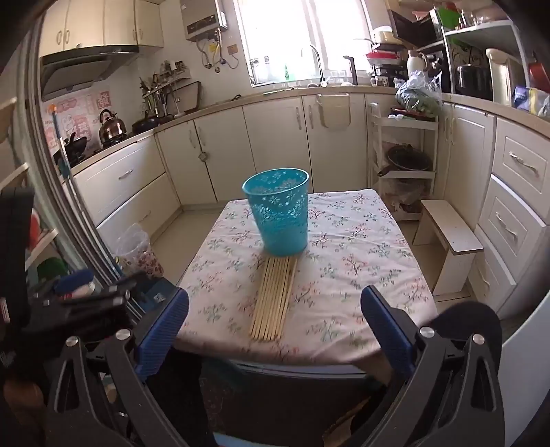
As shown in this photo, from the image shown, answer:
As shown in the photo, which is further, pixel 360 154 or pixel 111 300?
pixel 360 154

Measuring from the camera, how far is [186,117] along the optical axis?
1.206 meters

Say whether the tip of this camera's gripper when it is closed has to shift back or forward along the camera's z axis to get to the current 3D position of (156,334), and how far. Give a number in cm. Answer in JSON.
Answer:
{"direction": "back", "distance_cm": 5.6}

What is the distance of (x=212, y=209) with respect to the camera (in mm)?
1644

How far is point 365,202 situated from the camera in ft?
1.904

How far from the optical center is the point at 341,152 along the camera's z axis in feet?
3.893

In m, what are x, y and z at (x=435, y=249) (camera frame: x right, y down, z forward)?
(0.827, 0.096, 0.867)

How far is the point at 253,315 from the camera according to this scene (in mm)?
339

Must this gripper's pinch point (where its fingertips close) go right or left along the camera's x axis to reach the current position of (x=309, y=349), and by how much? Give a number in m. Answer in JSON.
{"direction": "right", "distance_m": 0.048}

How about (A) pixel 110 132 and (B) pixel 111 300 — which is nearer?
(B) pixel 111 300

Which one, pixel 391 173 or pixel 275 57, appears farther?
pixel 275 57

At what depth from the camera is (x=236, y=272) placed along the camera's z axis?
441mm

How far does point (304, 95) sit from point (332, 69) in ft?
2.179

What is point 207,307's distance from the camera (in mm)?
366

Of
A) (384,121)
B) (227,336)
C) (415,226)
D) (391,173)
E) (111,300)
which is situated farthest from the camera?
(415,226)

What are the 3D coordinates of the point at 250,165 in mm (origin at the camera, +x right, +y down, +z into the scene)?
(-170, -436, 1360)

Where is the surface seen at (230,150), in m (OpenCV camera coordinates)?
(-0.303, -0.531, 1.319)

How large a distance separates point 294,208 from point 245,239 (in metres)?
0.192

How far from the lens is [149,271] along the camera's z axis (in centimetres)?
101.1

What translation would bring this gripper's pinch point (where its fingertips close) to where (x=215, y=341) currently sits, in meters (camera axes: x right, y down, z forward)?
(-0.101, 0.147, 0.175)

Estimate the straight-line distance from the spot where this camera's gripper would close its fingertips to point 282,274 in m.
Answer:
0.289

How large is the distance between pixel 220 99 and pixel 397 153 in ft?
4.886

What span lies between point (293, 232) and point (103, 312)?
0.364 metres

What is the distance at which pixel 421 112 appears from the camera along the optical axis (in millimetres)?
707

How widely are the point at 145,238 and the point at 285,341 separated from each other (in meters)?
0.997

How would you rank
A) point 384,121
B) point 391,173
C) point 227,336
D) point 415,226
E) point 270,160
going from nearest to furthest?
point 227,336 → point 384,121 → point 391,173 → point 415,226 → point 270,160

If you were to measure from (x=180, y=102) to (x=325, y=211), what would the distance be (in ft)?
5.714
